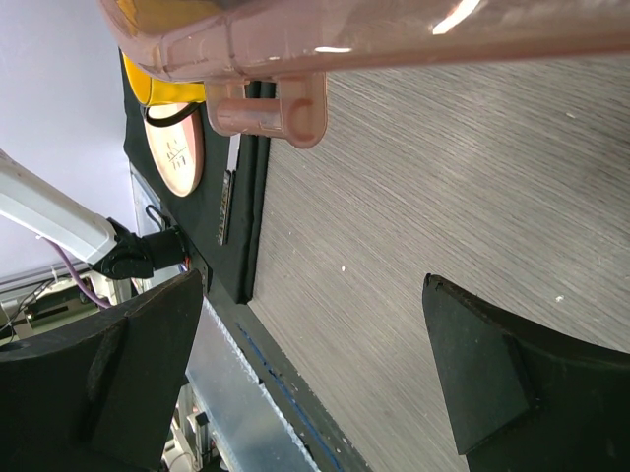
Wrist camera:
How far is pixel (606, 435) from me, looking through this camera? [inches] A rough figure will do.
2 inches

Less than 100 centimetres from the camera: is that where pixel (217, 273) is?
yes

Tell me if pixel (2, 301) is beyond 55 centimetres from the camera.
yes

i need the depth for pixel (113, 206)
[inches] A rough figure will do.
34 inches

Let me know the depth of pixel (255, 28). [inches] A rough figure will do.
3 inches

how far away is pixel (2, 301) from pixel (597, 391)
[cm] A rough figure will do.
107 centimetres

